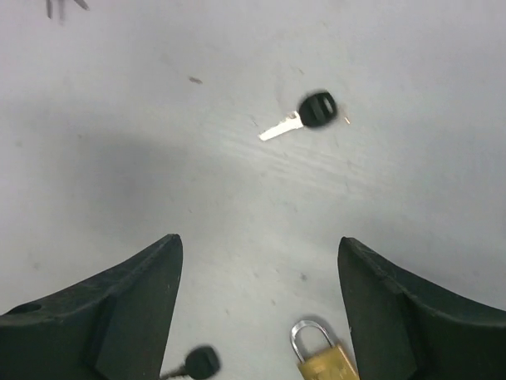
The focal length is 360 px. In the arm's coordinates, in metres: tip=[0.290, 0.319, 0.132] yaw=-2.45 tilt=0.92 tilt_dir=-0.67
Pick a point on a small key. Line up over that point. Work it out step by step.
Small key: at (316, 112)
Where the gripper would land: (307, 226)
Gap right in the picture ≈ 0.008 m
Gap up in the picture ≈ 0.085 m
Picture right, in the arm's axes = (cos(yaw), sin(yaw)) = (cos(-2.45), sin(-2.45)) = (-0.770, -0.638)
Picture up, in the arm's axes = (-sin(yaw), cos(yaw)) = (0.638, -0.770)
Move = gap right × picture right + gap up × picture up = 0.008 × (-0.770, -0.638) + 0.085 × (0.638, -0.770) = (0.048, -0.071) m
Goal = tip + move = (0.290, 0.319) + (0.048, -0.071) = (0.338, 0.248) m
Distance to move = √(0.048² + (-0.071)²) = 0.086 m
Lined up before moving (within 0.02 m)? 0.086 ≥ 0.02, so no
